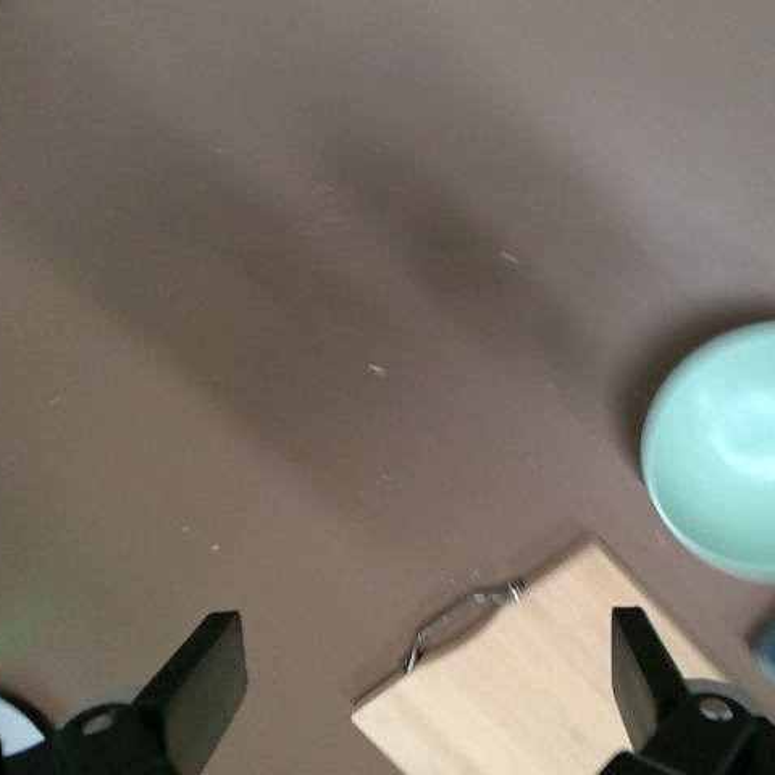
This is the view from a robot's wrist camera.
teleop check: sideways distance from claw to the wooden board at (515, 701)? 0.045 m to the right
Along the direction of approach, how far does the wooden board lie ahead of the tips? ~0.253 m
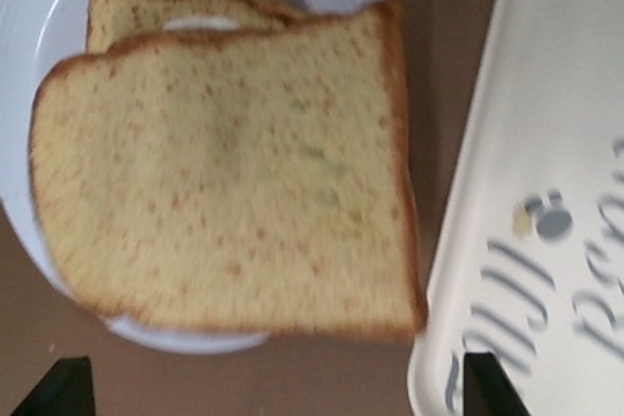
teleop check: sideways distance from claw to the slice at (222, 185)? 0.025 m to the left
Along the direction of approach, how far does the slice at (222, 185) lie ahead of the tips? ~0.074 m
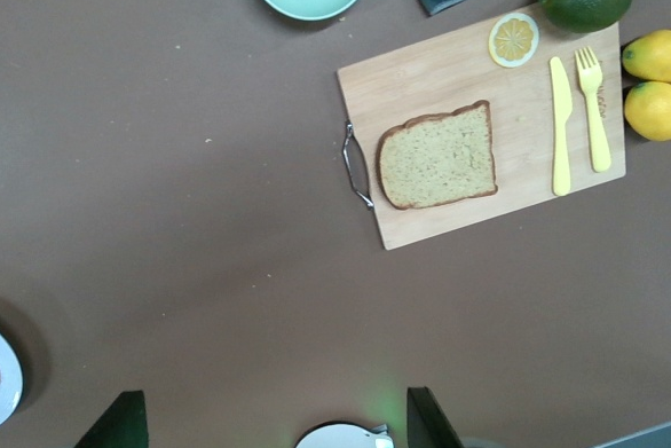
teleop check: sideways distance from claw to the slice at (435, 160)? 0.172 m to the right
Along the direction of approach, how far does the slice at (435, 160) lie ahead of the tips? ~0.392 m
